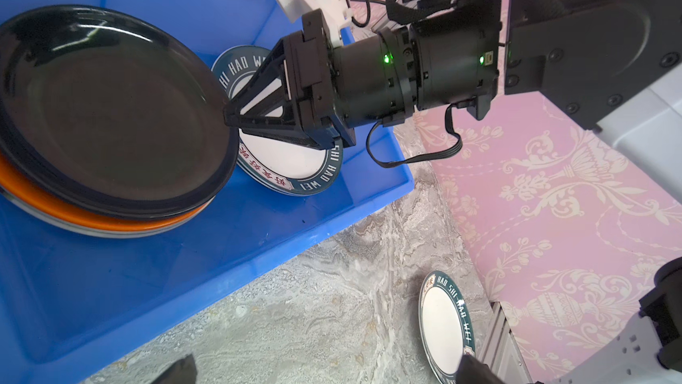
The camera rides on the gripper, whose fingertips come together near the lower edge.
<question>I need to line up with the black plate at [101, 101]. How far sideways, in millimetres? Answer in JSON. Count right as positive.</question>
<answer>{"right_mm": -158}</answer>
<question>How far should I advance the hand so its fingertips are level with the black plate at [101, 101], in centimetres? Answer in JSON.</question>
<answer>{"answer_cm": 15}</answer>
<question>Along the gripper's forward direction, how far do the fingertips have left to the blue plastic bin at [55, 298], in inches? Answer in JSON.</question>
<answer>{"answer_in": 3}</answer>
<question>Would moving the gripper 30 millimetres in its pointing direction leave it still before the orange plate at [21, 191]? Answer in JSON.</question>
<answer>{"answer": true}</answer>
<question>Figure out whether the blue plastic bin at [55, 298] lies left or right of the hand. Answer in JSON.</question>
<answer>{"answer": "left"}</answer>
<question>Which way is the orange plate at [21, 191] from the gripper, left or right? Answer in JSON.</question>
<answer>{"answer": "left"}</answer>
